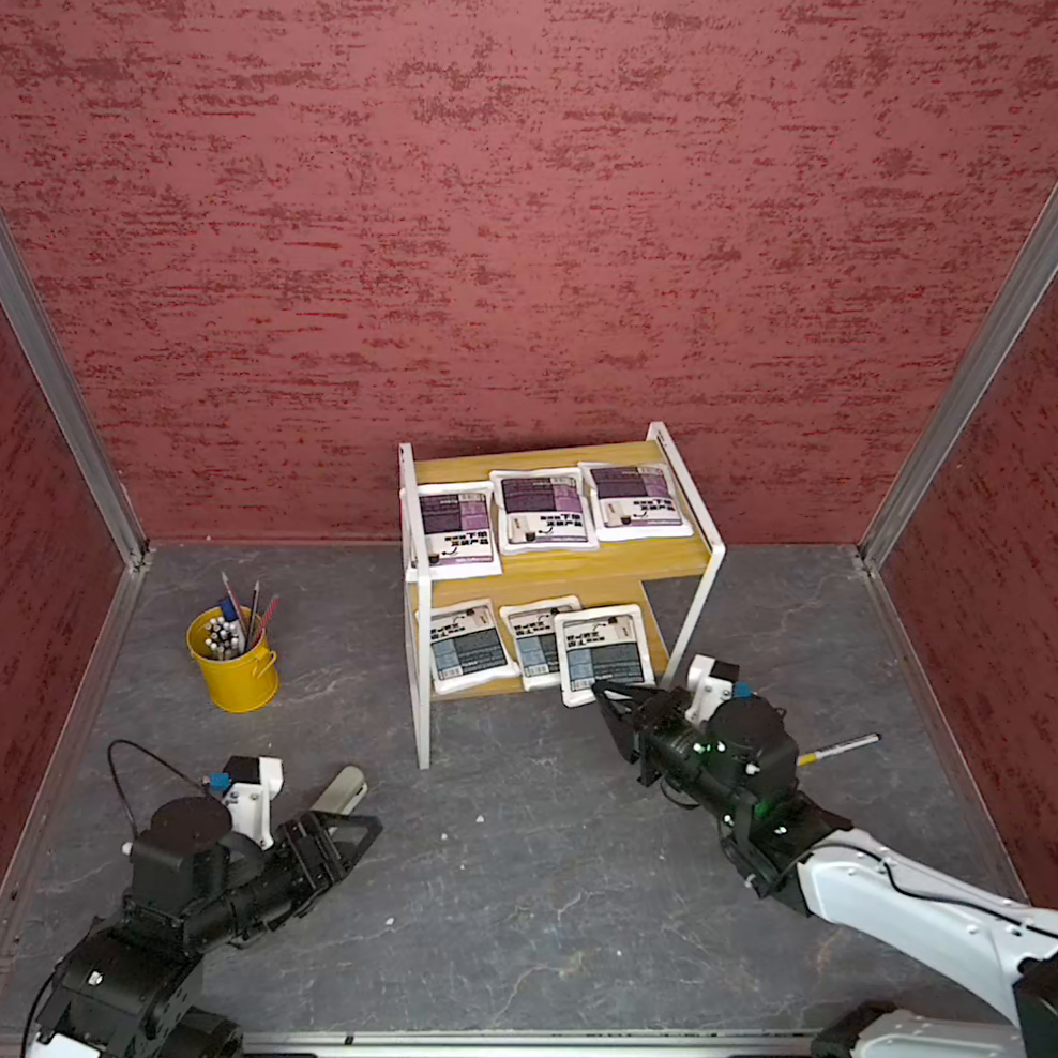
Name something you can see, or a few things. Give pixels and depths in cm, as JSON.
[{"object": "pens in bucket", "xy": [233, 630], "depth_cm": 100.0}]
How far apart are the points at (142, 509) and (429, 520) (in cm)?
65.8
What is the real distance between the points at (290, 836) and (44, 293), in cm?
75.5
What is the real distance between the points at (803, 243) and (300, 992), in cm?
100.5
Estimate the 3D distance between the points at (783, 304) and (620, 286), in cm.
20.7
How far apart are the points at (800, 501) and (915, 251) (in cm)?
38.9
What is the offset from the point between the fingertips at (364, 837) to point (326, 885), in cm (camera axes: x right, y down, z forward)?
-1.8, 1.0, -10.1
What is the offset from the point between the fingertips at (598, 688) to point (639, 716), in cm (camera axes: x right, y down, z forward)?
2.3, 1.8, -10.2
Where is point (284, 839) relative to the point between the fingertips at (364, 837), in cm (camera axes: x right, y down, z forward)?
-5.5, -2.4, -9.0
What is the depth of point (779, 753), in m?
0.623
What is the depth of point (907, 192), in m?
0.855
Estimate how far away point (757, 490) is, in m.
1.192
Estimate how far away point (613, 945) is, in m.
0.851
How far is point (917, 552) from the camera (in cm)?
117.1
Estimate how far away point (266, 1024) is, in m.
0.798
